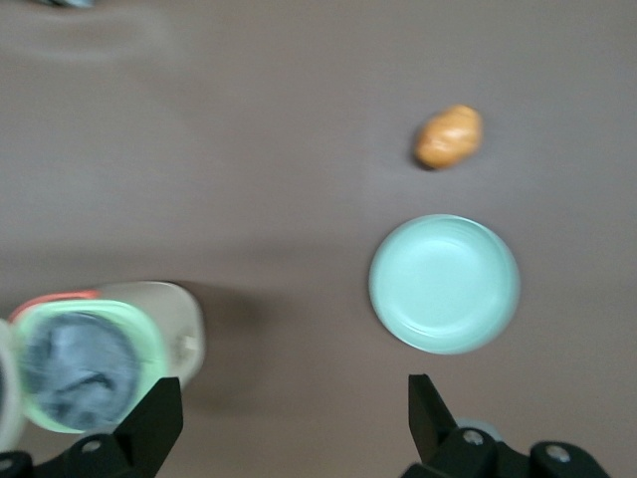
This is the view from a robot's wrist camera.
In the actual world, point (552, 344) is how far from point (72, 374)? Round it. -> roughly 64 cm
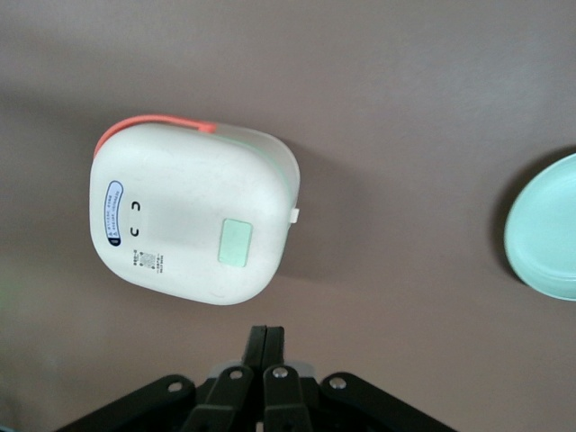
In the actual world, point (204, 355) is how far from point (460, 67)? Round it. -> roughly 56 cm
